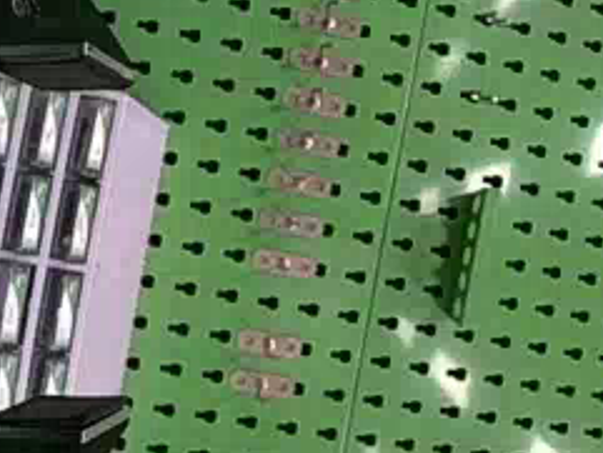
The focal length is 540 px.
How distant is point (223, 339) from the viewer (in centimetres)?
69.9

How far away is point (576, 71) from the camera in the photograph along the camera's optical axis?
678 millimetres

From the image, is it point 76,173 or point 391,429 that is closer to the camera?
point 76,173

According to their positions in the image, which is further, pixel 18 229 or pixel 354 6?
pixel 354 6

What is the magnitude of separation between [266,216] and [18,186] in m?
0.265

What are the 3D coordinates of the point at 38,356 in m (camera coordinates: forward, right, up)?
(0.539, -0.245, -0.123)

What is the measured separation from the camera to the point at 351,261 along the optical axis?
683 millimetres

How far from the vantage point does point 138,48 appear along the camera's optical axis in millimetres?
698

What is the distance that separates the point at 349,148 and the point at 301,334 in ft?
0.793

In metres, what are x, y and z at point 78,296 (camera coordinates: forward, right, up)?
(0.535, -0.206, -0.066)

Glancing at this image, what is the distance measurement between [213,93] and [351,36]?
0.615ft

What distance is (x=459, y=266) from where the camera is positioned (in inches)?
25.68

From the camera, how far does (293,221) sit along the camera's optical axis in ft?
2.249

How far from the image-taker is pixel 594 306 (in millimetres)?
670

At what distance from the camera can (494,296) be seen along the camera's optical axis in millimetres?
676

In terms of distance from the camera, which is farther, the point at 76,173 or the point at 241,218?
the point at 241,218

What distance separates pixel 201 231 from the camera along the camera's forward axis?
689 mm

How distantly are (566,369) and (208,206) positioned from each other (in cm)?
51.5

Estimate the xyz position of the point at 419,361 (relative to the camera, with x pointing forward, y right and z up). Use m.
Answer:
(0.676, 0.151, -0.174)

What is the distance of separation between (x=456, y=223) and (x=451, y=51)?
0.223 m

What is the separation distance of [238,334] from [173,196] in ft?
0.615
